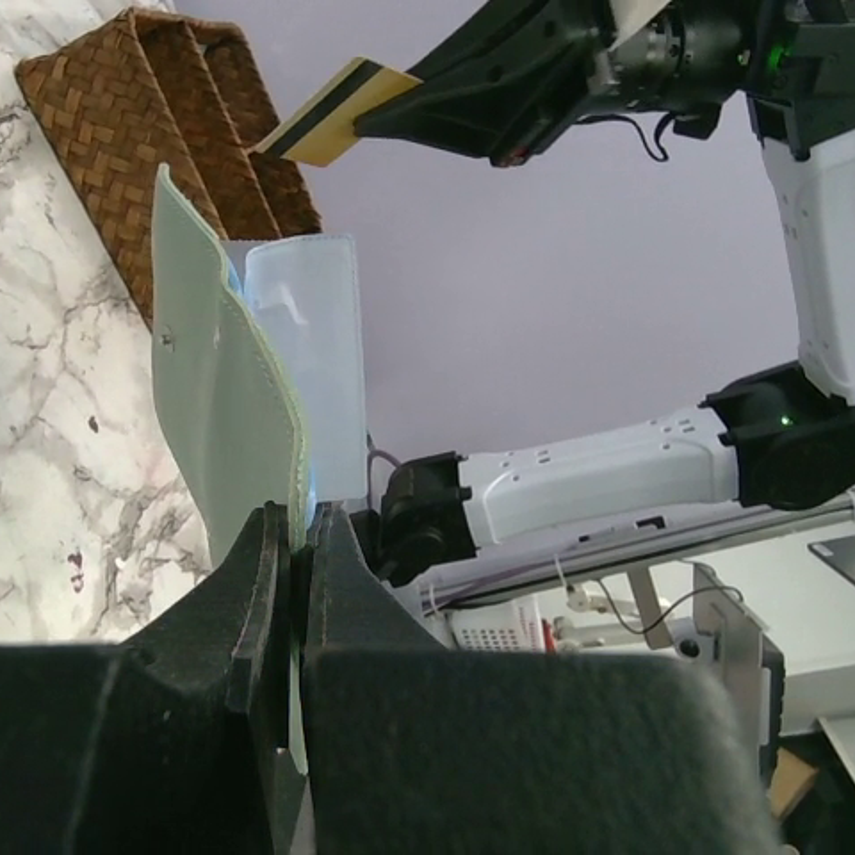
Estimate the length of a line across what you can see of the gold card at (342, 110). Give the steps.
Real size ≈ 7.5 cm
Edge pixels: (288, 159), (391, 68)
Apparent size = √((391 - 288)² + (159 - 68)²) = 137 px
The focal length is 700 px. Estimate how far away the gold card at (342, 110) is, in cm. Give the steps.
Distance = focal length × real size / apparent size = 700 × 7.5 / 137 = 38.3 cm
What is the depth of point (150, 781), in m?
0.047
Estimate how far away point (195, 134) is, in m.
0.504
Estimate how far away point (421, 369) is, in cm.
84.4
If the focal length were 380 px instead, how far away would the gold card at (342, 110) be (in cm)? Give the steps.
Distance = focal length × real size / apparent size = 380 × 7.5 / 137 = 20.8 cm
